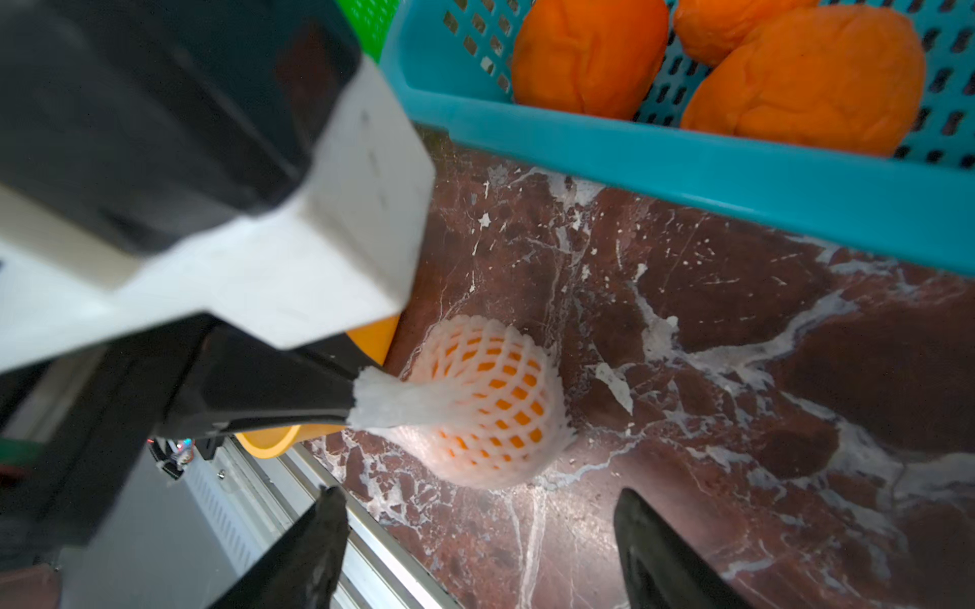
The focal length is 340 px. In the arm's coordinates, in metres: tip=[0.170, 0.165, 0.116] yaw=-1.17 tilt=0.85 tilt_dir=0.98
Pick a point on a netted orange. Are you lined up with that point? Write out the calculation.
Netted orange: pixel (490, 405)
Going straight down, the gripper lands at: (555, 462)
Error right in the image ≈ -0.014 m
Error up in the image ≈ 0.022 m
Image right, in the arm's axes = (cos(yaw), sin(yaw)) = (cos(-1.17), sin(-1.17)) = (0.390, -0.921)
Image up, in the arm's axes = (-sin(yaw), cos(yaw)) = (0.921, 0.390)
Move = error right × image right + error up × image up = -0.014 × (0.390, -0.921) + 0.022 × (0.921, 0.390) = (0.015, 0.021) m
Target = tip + move = (0.170, 0.165) + (0.015, 0.021) = (0.185, 0.186) m
Distance to move = √(0.015² + 0.021²) = 0.026 m
Lined up (within 0.02 m)? 0.026 ≥ 0.02, so no
